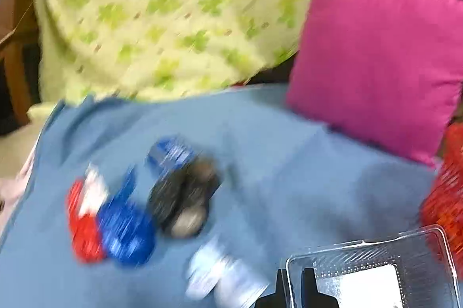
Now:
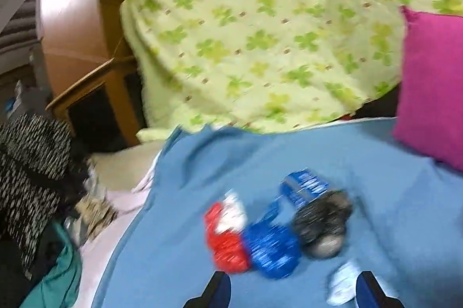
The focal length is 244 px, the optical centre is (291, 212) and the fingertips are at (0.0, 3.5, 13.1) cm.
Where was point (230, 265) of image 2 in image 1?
[85, 255]
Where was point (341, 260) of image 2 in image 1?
[202, 241]
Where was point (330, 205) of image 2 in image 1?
[189, 177]
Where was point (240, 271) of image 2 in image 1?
[96, 261]
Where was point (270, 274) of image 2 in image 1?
[123, 263]
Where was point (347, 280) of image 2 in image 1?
[204, 266]
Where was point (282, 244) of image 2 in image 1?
[130, 226]
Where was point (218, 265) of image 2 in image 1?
[75, 255]
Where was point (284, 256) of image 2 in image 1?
[133, 240]
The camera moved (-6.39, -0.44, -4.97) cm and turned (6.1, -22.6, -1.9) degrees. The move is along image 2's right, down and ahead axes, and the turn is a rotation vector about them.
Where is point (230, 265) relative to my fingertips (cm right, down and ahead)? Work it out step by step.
Same point in image 1: (85, 255)
Lens distortion: too large to triangulate
Estimated depth: about 34.0 cm
Right of the camera: about -8.9 cm
Down from the camera: about 7.6 cm
From the fingertips = (right, down, depth) - fingertips = (-8.9, 7.6, 34.0) - (0.0, 3.5, 13.1) = (-8.9, 4.1, 20.9) cm
If I closed now, would that point be between the fingertips? no
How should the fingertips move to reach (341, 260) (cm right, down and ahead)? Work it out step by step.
Same point in image 1: (202, 241)
Lens distortion: too large to triangulate
Estimated depth: about 33.3 cm
Right of the camera: about 7.0 cm
Down from the camera: about 6.7 cm
From the fingertips = (right, down, depth) - fingertips = (7.0, 6.7, 33.3) - (0.0, 3.5, 13.1) = (7.0, 3.2, 20.2) cm
If I closed now, would that point be between the fingertips? no
